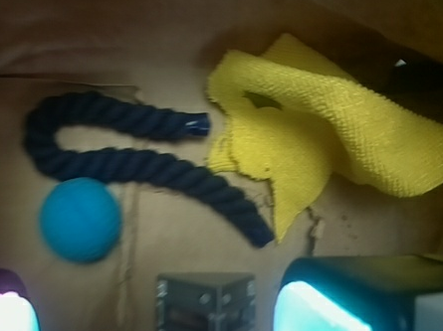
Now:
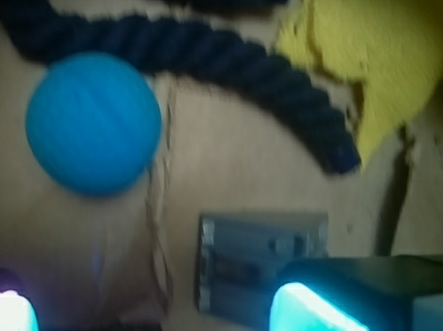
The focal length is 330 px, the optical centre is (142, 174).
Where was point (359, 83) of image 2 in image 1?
[269, 182]
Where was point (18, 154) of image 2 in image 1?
[36, 235]
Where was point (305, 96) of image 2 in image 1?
[224, 194]
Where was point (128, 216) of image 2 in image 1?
[107, 277]
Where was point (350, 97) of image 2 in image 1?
[266, 191]
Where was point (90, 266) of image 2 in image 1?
[80, 312]
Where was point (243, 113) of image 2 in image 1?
[186, 205]
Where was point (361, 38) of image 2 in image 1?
[266, 151]
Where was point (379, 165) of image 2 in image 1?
[293, 239]
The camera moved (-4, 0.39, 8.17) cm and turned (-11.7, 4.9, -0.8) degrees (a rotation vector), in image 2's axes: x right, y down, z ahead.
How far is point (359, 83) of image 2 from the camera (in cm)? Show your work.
In image 1: (269, 182)
Lens distortion: too large to triangulate
Depth by eye ≈ 16.7 cm
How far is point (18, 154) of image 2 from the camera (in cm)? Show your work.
In image 1: (36, 235)
Lens distortion: small
Without the rotation = (36, 235) rotated by (11.7, -4.9, 0.8) degrees = (5, 166)
Disparity in x = 5 − 18 = -13 px
Pixels from centre = 5 − 142 = -137 px
Depth = (focal length × move right − pixels from centre × move ahead) ÷ disparity = (330 × (-4) − (-137) × 8.17) ÷ (-13) = (-1320 − (-1119.29)) ÷ (-13) = -200.71 ÷ (-13) = 15.4 cm
